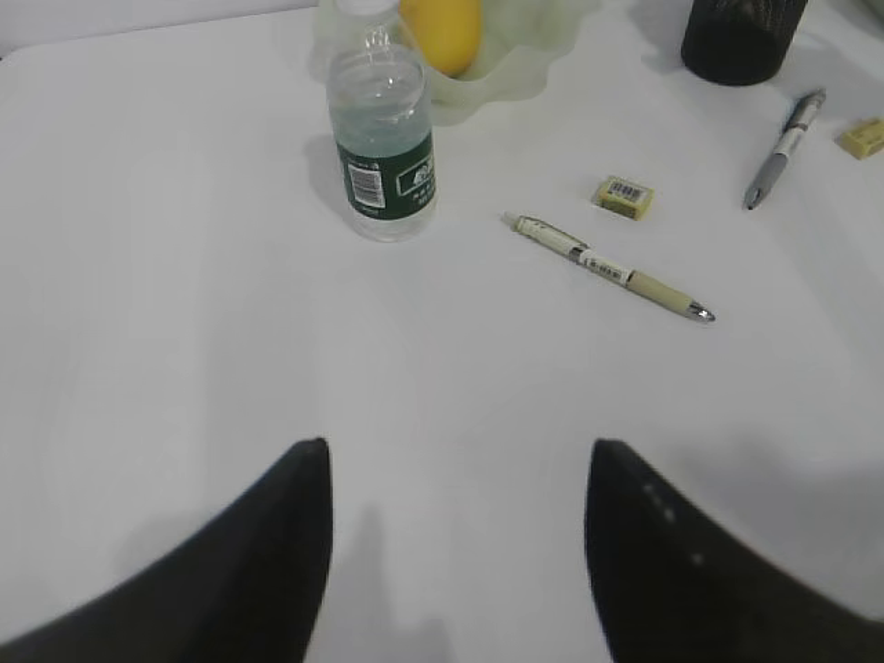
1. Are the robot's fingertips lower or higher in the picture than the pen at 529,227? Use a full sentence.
The robot's fingertips are lower in the picture.
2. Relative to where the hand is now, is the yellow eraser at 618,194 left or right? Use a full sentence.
To grasp the yellow eraser at 618,194, the jaws have to slide right.
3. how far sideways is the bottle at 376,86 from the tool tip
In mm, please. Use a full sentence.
The lateral move that lines the hand up with the bottle at 376,86 is 40 millimetres left.
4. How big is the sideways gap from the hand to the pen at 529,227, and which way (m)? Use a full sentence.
To line the gripper up with the pen at 529,227, it needs to move 0.053 metres right.
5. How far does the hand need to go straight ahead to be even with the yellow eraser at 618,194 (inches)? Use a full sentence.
Only counting the approach direction, the yellow eraser at 618,194 is forward of the fingertip plane by 14.0 inches.
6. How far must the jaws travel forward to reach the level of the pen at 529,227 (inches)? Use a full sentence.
Projected onto the approach axis, the distance from the fingertips to the pen at 529,227 comes to 13.5 inches.
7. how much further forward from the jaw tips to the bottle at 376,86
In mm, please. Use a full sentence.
The forward distance from the fingertips along the approach axis to the bottle at 376,86 is 283 millimetres.
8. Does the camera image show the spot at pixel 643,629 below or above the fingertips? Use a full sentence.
The spot at pixel 643,629 appears below the fingertips in the camera image.
